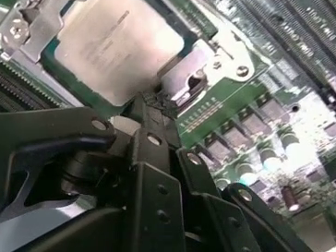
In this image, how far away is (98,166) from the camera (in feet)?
0.35

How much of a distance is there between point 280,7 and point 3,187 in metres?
0.12

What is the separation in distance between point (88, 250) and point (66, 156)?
1.52 inches

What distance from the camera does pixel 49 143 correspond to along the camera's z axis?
0.09 meters

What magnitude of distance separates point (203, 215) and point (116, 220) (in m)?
0.03

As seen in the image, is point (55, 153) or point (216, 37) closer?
point (55, 153)

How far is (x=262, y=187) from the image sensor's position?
0.661ft

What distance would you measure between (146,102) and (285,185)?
3.85 inches

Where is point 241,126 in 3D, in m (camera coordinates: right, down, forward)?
(0.034, 0.000, 0.176)

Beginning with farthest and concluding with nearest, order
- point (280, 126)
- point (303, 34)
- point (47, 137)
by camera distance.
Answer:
1. point (280, 126)
2. point (303, 34)
3. point (47, 137)

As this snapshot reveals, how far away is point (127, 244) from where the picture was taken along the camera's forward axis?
0.234ft

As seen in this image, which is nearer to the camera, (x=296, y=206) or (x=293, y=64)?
(x=293, y=64)

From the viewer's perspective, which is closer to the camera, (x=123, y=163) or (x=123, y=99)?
(x=123, y=163)

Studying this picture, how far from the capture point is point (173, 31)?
14.5cm

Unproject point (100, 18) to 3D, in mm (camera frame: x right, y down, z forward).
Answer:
(-27, -42, 142)

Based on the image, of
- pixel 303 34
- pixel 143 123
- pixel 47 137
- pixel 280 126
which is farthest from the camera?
pixel 280 126

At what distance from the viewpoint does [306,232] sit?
0.661 feet

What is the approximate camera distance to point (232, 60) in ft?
0.52

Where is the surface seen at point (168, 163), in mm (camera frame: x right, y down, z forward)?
(0, 12, 114)

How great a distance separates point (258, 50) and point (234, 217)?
85 mm

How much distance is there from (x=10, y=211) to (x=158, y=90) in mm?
88

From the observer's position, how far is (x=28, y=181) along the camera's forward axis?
3.63 inches

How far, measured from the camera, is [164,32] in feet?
0.47
